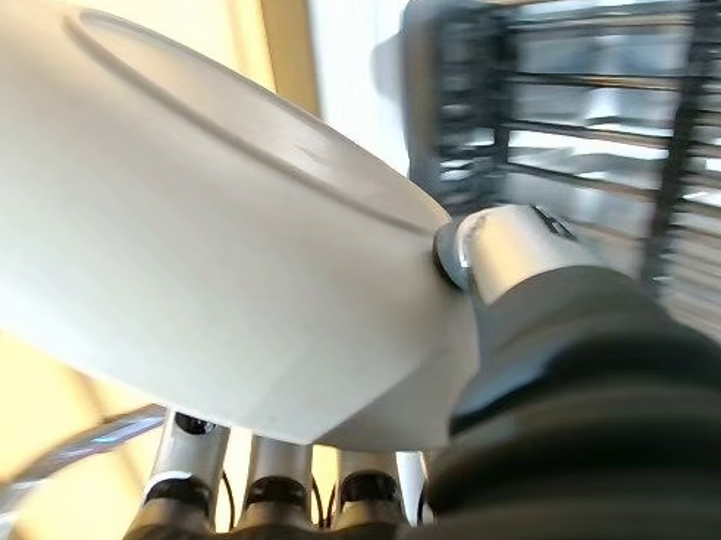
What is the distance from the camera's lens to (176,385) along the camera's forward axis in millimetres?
73

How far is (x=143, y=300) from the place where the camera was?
0.07m

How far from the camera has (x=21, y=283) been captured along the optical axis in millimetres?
66

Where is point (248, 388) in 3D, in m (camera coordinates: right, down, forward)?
(-0.019, 0.021, 0.076)

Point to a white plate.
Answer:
(135, 241)

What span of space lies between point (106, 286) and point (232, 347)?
23 mm

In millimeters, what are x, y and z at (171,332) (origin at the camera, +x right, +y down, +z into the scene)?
(-32, 10, 72)

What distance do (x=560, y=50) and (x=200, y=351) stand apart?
312mm

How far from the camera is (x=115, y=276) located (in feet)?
0.23

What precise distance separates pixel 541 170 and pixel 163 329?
32.2 centimetres

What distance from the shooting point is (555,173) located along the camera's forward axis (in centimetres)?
33.8

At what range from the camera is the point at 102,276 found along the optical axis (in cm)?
6.9

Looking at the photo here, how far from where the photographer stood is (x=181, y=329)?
0.07 metres

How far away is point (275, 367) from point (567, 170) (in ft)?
1.03

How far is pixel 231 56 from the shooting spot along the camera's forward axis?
369 mm
